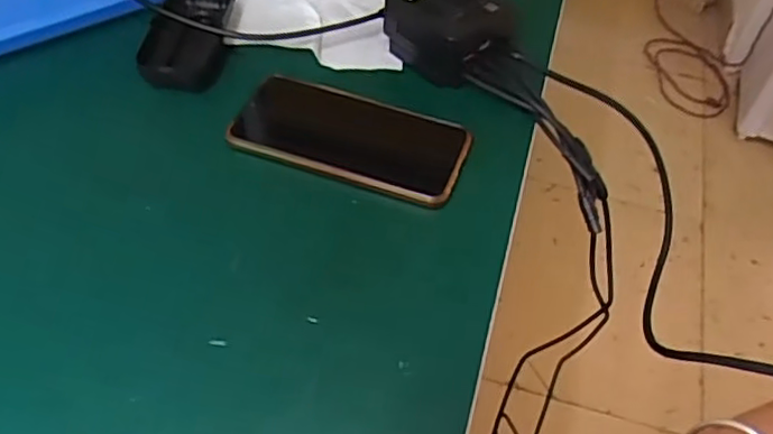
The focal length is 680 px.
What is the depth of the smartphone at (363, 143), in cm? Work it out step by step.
Opposite edges: (244, 104), (461, 171)
Actual size across the view ≈ 16.1 cm
Size in pixels = sqrt((461 - 244)^2 + (171 - 104)^2) = 227 px
Distance = focal length * actual size / size in pixels = 680 * 16.1 / 227 = 48.2 cm
